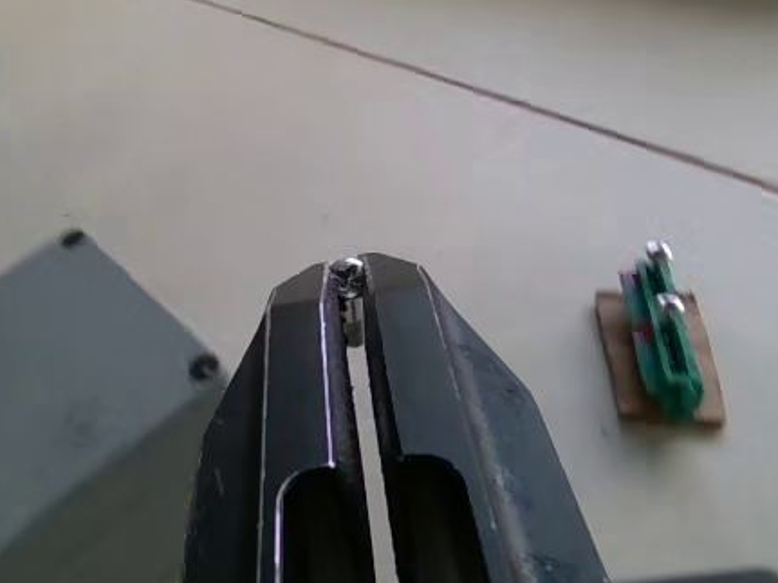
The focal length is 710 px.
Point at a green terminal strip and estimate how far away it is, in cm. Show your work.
Location: (666, 358)
Edges: (633, 340), (686, 327)
Apparent size = √((686 - 633)² + (340 - 327)²) = 55 px
Real size ≈ 1.4 cm
Distance = focal length × real size / apparent size = 710 × 1.4 / 55 = 18.1 cm
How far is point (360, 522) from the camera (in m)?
0.06
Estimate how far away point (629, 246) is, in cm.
22.5
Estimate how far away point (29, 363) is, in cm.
15.9
